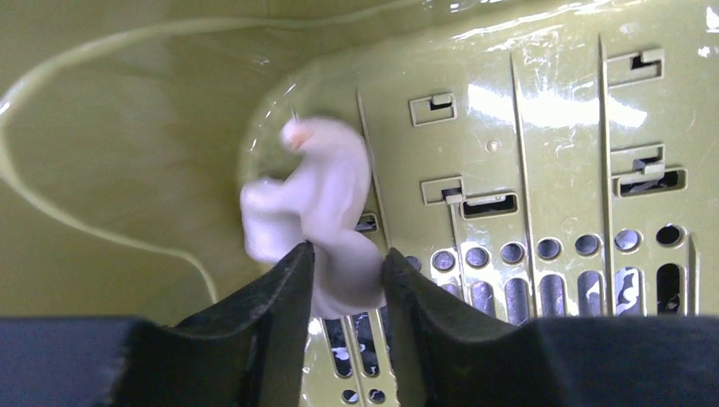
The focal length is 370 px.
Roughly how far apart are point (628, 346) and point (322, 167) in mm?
124

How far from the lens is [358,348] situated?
0.646 feet

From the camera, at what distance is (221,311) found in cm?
8.1

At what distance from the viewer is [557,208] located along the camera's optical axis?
0.506ft

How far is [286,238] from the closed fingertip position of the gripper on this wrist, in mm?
30

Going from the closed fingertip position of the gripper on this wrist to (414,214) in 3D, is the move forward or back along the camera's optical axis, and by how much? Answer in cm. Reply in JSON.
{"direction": "forward", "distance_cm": 2.0}

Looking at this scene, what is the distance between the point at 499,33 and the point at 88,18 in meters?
0.130

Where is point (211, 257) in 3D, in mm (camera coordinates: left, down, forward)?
(60, 22, 156)

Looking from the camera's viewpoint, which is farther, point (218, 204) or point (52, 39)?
point (218, 204)

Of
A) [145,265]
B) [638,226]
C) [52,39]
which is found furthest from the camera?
[638,226]

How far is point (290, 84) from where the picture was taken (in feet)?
0.520

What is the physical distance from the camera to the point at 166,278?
13.2 cm

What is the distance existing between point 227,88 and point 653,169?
0.539ft

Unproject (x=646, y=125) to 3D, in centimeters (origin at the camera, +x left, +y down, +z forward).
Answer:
(-11.2, -3.1, 13.8)

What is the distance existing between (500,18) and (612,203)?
8.7cm

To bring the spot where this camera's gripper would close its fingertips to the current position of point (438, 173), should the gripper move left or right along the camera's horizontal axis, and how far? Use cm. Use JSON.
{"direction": "right", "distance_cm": 4.0}

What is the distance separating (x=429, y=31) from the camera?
13.9 centimetres

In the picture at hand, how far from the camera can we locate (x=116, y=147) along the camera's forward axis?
4.03 inches

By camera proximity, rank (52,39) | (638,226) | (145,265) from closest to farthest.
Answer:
(52,39), (145,265), (638,226)

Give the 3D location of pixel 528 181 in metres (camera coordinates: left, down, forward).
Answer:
(-0.074, -0.011, 0.154)

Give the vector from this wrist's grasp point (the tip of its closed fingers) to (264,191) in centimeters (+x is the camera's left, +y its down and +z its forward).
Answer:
(3.6, -2.5, 0.7)

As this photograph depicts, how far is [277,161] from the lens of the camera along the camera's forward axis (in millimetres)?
173

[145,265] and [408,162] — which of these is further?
[408,162]

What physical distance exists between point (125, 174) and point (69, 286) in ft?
0.114

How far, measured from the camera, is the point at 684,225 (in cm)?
14.6

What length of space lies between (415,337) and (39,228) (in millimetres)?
96
